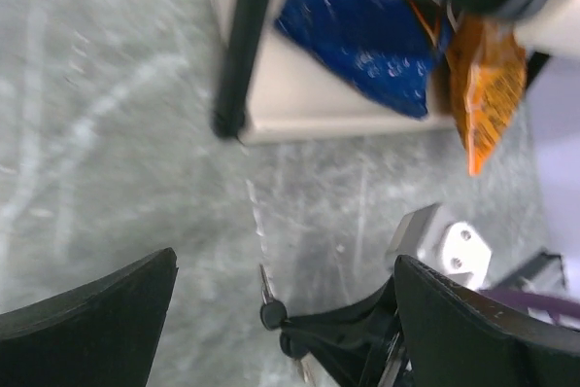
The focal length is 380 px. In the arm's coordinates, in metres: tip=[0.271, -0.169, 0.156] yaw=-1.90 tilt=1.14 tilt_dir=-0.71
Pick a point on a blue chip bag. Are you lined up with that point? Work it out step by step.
Blue chip bag: at (359, 25)
Spot straight below the gripper: (159, 259)
Gap right in the picture: about 0.129 m
Gap up in the picture: about 0.192 m
Picture right, in the arm's axes = (cos(yaw), sin(yaw)) = (cos(-1.90), sin(-1.90)) = (-0.323, -0.946)
Picture up, in the arm's axes = (-sin(yaw), cos(yaw)) = (0.946, -0.323)
Move = gap right * picture right + gap up * picture up = 0.129 * (-0.323, -0.946) + 0.192 * (0.946, -0.323) = (0.140, -0.184) m
Goal = tip + move = (0.271, -0.169) + (0.140, -0.184) = (0.411, -0.353) m
Distance to move = sqrt(0.140^2 + (-0.184)^2) = 0.231 m
Lined up (within 0.02 m)? 0.231 >= 0.02, so no
